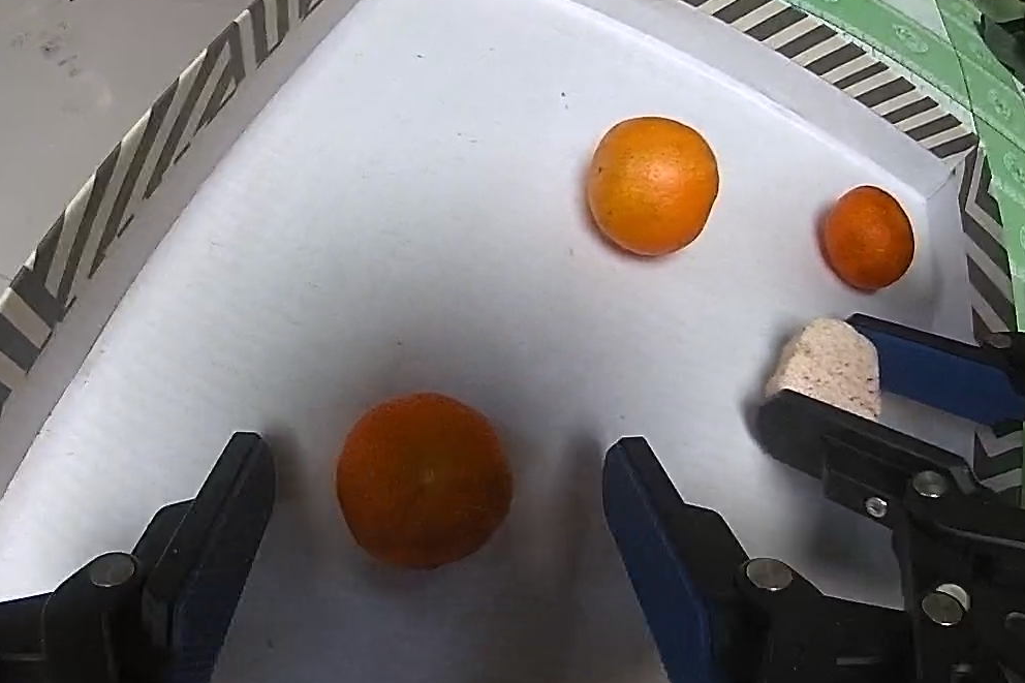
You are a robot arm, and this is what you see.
(1) Can you estimate how wide the dark orange actually is, in m? Digits only.
Solution: 0.03
(2) Which of the beige crumbly chunk and the dark orange is the camera farther from?
Solution: beige crumbly chunk
(3) What's the straight distance from the dark orange located at x=425, y=495 over to the beige crumbly chunk located at x=825, y=368, in m? Digits only.
Solution: 0.10
